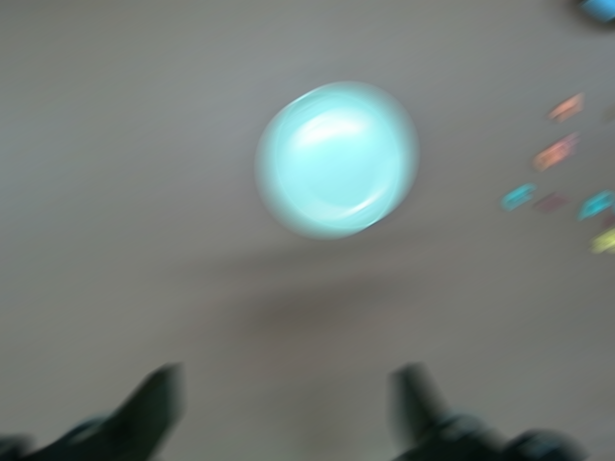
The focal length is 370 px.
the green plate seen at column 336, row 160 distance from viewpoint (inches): 21
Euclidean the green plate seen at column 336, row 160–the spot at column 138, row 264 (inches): 13
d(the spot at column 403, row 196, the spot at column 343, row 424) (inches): 15
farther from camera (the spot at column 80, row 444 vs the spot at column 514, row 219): spot at column 514, row 219
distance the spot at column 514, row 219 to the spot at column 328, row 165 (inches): 11
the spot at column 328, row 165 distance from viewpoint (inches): 21
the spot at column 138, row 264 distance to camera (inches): 22
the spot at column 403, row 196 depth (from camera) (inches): 21
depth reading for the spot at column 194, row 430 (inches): 24
